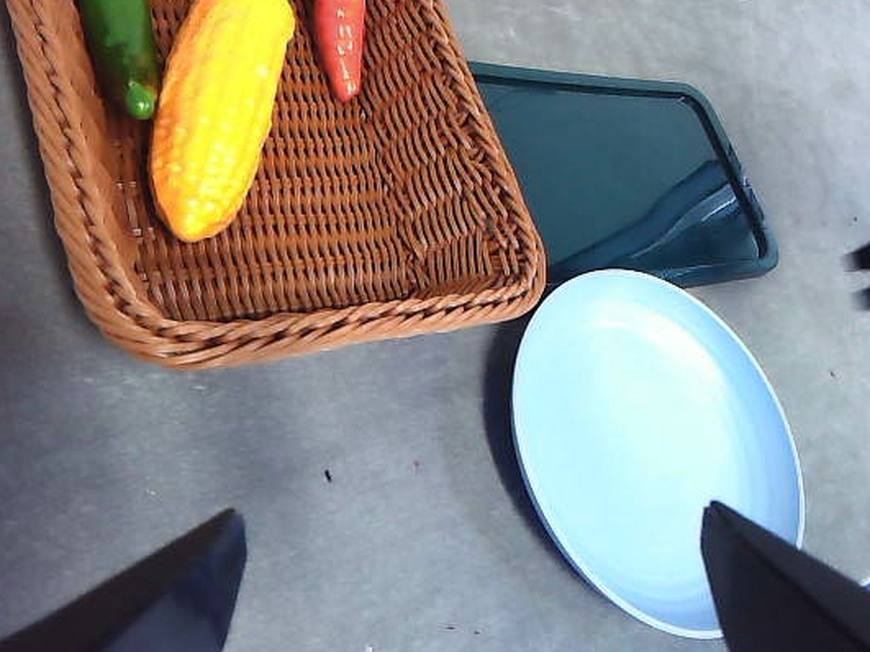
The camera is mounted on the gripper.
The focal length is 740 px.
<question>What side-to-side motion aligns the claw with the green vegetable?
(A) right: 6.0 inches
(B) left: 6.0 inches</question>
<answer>B</answer>
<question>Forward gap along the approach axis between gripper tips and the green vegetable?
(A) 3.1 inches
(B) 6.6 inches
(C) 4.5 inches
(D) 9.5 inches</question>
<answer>D</answer>
